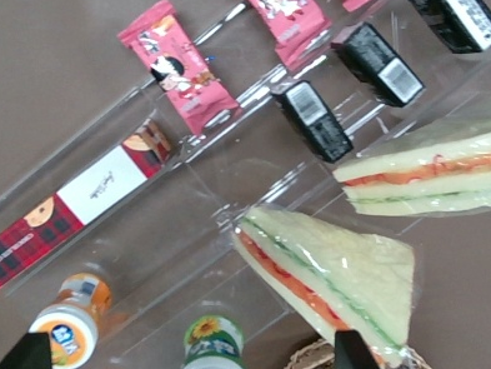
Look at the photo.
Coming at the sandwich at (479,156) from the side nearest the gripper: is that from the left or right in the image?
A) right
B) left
B)

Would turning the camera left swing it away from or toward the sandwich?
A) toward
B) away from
B)

